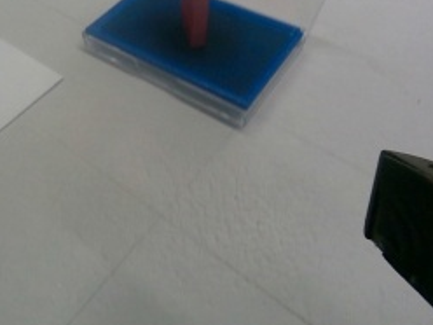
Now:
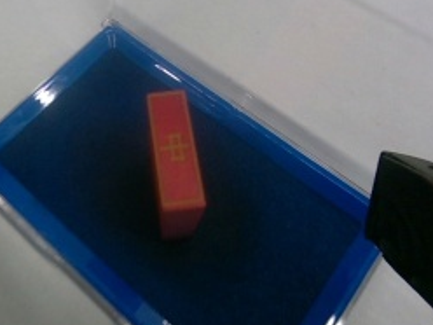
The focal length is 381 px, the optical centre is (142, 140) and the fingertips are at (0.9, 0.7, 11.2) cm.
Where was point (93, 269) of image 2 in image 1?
[157, 61]
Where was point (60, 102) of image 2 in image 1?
[129, 7]
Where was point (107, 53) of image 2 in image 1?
out of view
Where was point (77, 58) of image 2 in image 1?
out of view
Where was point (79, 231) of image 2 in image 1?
[147, 49]
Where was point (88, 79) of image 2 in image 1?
out of view
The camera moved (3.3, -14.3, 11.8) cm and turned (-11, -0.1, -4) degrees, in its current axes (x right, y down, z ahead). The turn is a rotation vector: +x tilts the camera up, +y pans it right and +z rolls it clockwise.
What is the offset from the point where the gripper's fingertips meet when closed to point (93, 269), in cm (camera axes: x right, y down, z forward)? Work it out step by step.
In image 1: (157, 61)
Lens distortion: small
Without the rotation = (157, 61) rotated by (11, 0.1, 4) degrees = (167, -18)
Disparity in y = -18 − 269 = -287 px
Pixels from centre = -18 − 140 = -158 px
Depth = (focal length × move down − pixels from centre × move ahead) ÷ disparity = (381 × (-14.3) − (-158) × 11.8) ÷ (-287) = (-5448.3 − (-1864.4)) ÷ (-287) = -3583.9 ÷ (-287) = 12.5 cm
Right of the camera = (x − centre x) × depth ÷ focal length = (93 − 142) × 12.5 ÷ 381 = -1.6 cm
Down from the camera = (y − centre y) × depth ÷ focal length = (269 − 140) × 12.5 ÷ 381 = 4.2 cm
From the fingertips = (right, down, depth) − fingertips = (-1.6, 4.2, 12.5) − (0.9, 0.7, 11.2) = (-2.5, 3.5, 1.3) cm
Is that point where the fingertips would close? no
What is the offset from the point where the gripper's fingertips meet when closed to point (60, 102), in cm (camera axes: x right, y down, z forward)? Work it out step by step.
In image 1: (129, 7)
Lens distortion: small
Without the rotation = (129, 7) rotated by (11, 0.1, 4) degrees = (141, -83)
Disparity in y = -83 − 102 = -185 px
Pixels from centre = -83 − 140 = -223 px
Depth = (focal length × move down − pixels from centre × move ahead) ÷ disparity = (381 × (-14.3) − (-223) × 11.8) ÷ (-185) = (-5448.3 − (-2631.4)) ÷ (-185) = -2816.9 ÷ (-185) = 15.2 cm
Right of the camera = (x − centre x) × depth ÷ focal length = (60 − 142) × 15.2 ÷ 381 = -3.3 cm
Down from the camera = (y − centre y) × depth ÷ focal length = (102 − 140) × 15.2 ÷ 381 = -1.5 cm
From the fingertips = (right, down, depth) − fingertips = (-3.3, -1.5, 15.2) − (0.9, 0.7, 11.2) = (-4.2, -2.2, 4.0) cm
Is that point where the fingertips would close? no
